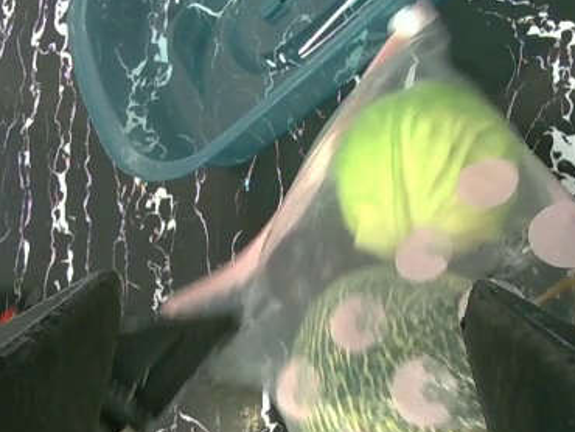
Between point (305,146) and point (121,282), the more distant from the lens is point (121,282).
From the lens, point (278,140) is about 447 millimetres away.
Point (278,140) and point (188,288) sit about 132 millimetres from each other.
